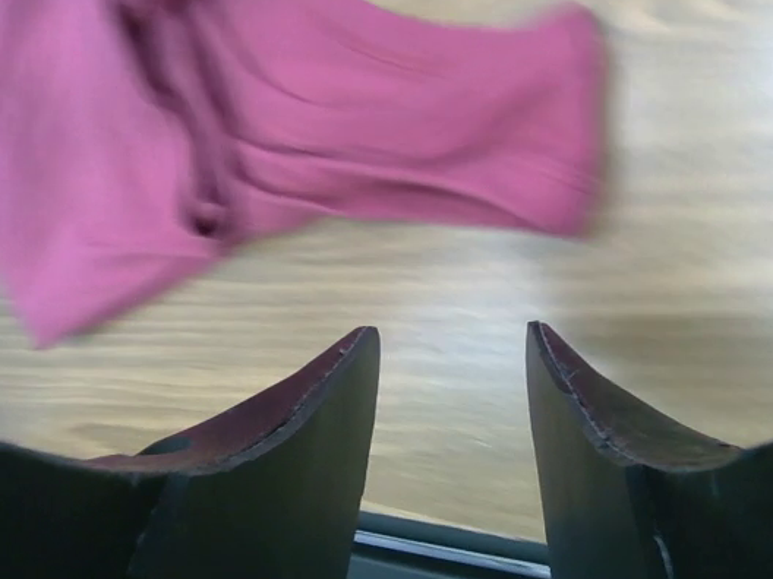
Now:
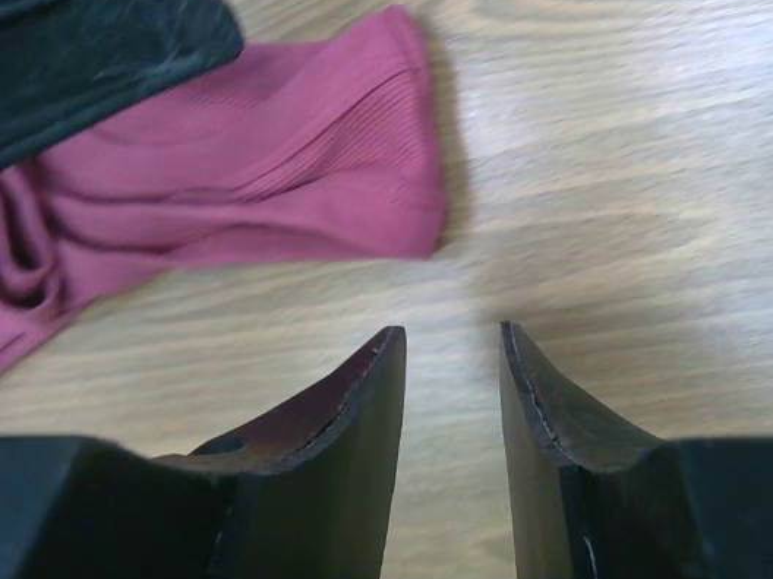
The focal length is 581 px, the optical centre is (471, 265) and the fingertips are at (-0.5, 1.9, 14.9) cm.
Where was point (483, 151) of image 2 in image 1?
[638, 143]
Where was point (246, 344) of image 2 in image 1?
[385, 293]
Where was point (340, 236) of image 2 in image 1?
[498, 205]
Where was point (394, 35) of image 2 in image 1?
[572, 30]
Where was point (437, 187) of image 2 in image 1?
[590, 171]
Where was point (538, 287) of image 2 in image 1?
[671, 278]
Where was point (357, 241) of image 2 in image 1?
[513, 212]
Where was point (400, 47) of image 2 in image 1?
[576, 41]
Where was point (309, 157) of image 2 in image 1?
[477, 131]
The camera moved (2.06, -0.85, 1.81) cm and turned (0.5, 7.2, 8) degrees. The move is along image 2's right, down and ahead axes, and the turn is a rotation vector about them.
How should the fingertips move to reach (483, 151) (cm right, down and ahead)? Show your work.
Match in image 1: (638, 143)
Lens distortion: small
Corrected for the turn = (638, 143) rotated by (-0.5, -7.2, -8) degrees = (544, 135)
Parallax in x = 544 - 483 = 61 px
Pixels from centre = 544 - 471 = 73 px
Depth = (focal length * move right - pixels from centre * move ahead) / parallax = (581 * 2.06 - 73 * 1.81) / 61 = (1196.86 - 132.13) / 61 = 1064.73 / 61 = 17.5 cm
Right of the camera = (x - centre x) * depth / focal length = (483 - 471) * 17.5 / 581 = 0.4 cm
Down from the camera = (y - centre y) * depth / focal length = (151 - 265) * 17.5 / 581 = -3.4 cm
Offset = (right, down, depth) - fingertips = (0.4, -3.4, 17.5) - (-0.5, 1.9, 14.9) = (0.9, -5.3, 2.6) cm
If I closed now, would that point be between the fingertips? no
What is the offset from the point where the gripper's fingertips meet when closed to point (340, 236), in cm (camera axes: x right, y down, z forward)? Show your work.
Match in image 1: (498, 205)
Lens distortion: small
Corrected for the turn = (498, 205) rotated by (-0.5, -7.2, -8) degrees = (417, 212)
Parallax in x = 417 - 340 = 77 px
Pixels from centre = 417 - 471 = -54 px
Depth = (focal length * move right - pixels from centre * move ahead) / parallax = (581 * 2.06 - (-54) * 1.81) / 77 = (1196.86 - (-97.74)) / 77 = 1294.6 / 77 = 16.8 cm
Right of the camera = (x - centre x) * depth / focal length = (340 - 471) * 16.8 / 581 = -3.8 cm
Down from the camera = (y - centre y) * depth / focal length = (236 - 265) * 16.8 / 581 = -0.8 cm
Offset = (right, down, depth) - fingertips = (-3.8, -0.8, 16.8) - (-0.5, 1.9, 14.9) = (-3.3, -2.7, 1.9) cm
If I closed now, would that point be between the fingertips? no
